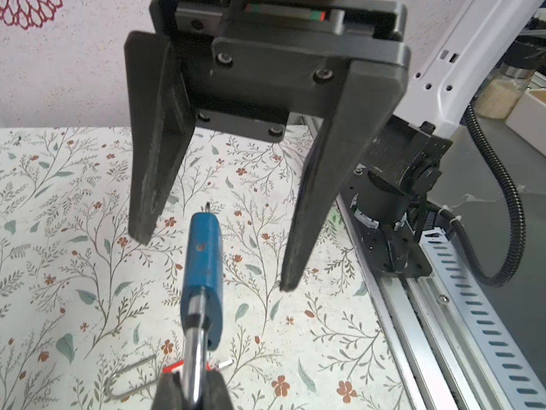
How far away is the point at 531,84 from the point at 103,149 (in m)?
0.966

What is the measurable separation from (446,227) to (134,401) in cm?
46.0

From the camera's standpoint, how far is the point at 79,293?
1.168ft

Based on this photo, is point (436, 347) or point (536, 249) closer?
point (436, 347)

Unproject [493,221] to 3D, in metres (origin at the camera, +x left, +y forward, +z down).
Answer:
(-0.296, 0.547, 0.023)

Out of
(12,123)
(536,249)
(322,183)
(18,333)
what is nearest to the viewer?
(322,183)

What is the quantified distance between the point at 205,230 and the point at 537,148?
73.7cm

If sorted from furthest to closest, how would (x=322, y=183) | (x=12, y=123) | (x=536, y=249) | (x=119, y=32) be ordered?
(x=12, y=123), (x=119, y=32), (x=536, y=249), (x=322, y=183)

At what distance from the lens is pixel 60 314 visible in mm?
334

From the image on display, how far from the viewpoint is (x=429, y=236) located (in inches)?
20.23

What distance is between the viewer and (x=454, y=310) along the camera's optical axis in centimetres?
43.1

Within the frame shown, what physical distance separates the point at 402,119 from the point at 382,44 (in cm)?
31.2

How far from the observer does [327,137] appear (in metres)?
0.122

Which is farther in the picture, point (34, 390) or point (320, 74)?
point (34, 390)

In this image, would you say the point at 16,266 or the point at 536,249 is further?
the point at 536,249

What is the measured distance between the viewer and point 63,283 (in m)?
0.361

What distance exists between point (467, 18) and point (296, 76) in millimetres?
323

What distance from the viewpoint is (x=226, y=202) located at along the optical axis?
0.504 metres

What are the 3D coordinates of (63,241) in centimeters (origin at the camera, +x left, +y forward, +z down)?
(30.1, 40.3, 5.0)

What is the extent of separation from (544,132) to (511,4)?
39.4 cm

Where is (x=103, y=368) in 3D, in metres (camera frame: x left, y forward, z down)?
(0.178, 0.305, 0.164)

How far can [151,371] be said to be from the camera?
315 mm

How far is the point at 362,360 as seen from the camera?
1.212 ft
